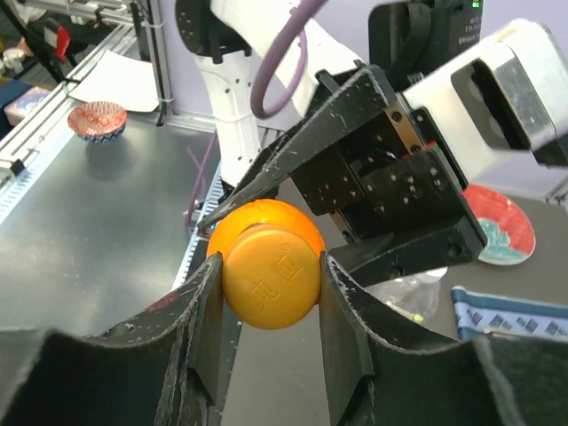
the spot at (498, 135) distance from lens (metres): 0.150
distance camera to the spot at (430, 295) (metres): 0.426
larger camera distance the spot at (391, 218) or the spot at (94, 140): spot at (94, 140)
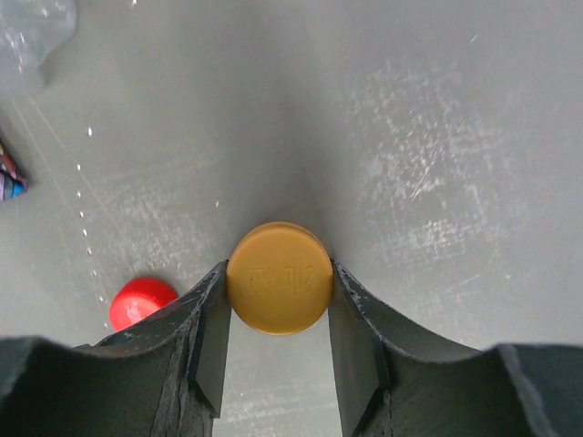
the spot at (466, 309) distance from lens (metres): 0.153
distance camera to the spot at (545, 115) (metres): 0.125
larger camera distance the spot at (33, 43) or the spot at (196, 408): spot at (33, 43)
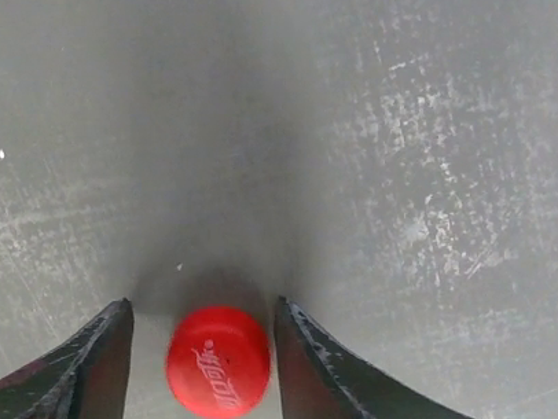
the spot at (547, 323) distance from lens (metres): 0.153
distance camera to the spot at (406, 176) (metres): 0.141
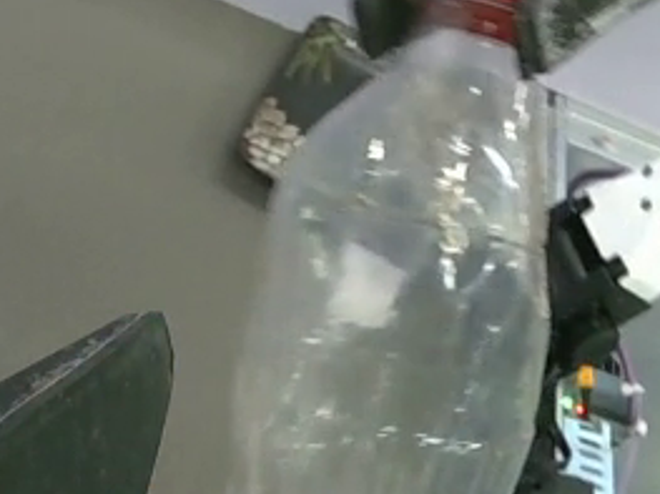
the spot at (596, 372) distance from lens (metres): 0.709
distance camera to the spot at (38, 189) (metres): 0.644
